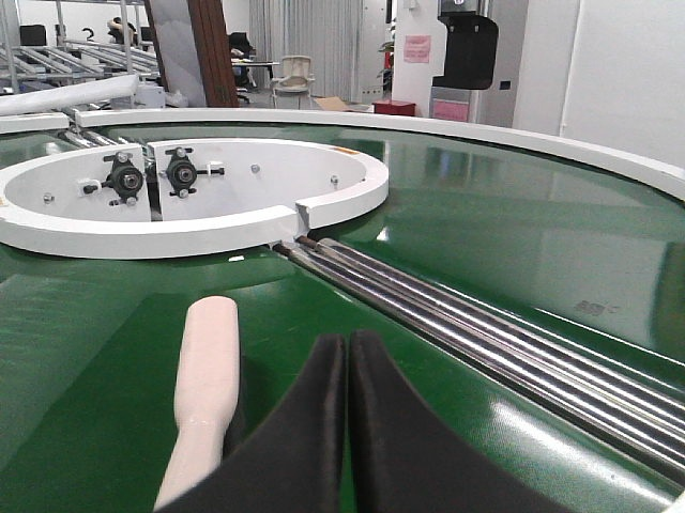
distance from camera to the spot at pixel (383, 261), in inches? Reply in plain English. The camera is 25.6 inches from the spot at pixel (383, 261).
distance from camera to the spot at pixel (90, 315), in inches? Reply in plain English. The camera is 19.7 inches from the spot at pixel (90, 315).
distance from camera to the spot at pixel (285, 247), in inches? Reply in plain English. The camera is 26.5 inches from the spot at pixel (285, 247).
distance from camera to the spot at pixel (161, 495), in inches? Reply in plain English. The camera is 8.6 inches from the spot at pixel (161, 495).
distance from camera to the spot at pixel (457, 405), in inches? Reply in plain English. The camera is 15.3 inches from the spot at pixel (457, 405).
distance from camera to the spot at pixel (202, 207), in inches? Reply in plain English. The camera is 45.5 inches from the spot at pixel (202, 207).
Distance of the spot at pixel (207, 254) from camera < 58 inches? yes
